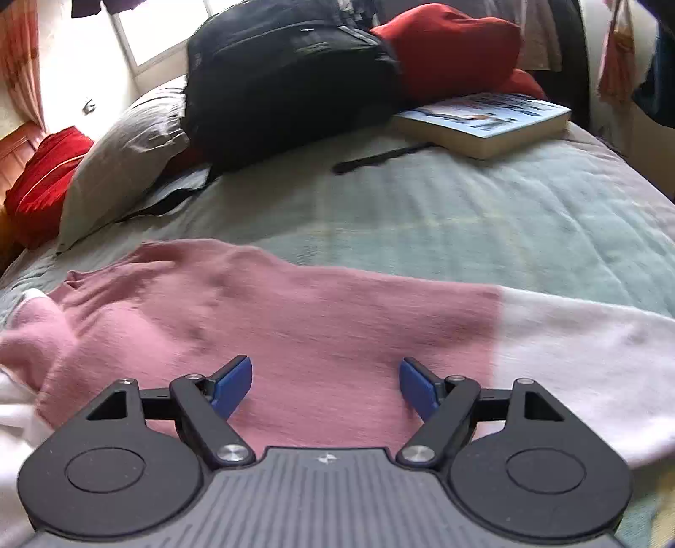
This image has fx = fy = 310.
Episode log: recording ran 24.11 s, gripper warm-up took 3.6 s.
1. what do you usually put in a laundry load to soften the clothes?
Fabric softener.
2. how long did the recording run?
The recording ran for 24.11 s.
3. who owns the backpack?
Can't tell from the photo.
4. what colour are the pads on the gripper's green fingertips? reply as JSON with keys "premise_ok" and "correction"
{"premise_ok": false, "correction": "the fingertip pads are blue, not green"}
5. Depth of the black backpack at pixel (287,72) from the viewer? Answer in centimeters. Leave out the unit.
32.9
6. Of the grey pillow at pixel (121,160) and the surface at (80,403), which one is farther from the camera?
grey pillow at pixel (121,160)
7. If you measured from the camera, would the surface at (201,267) or the surface at (333,344) be closer?
surface at (333,344)
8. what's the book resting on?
The book is lying on the bed.
9. What's the distance from my viewpoint to the book at pixel (485,122)? Answer in centimeters. Leave out the unit.
33.8
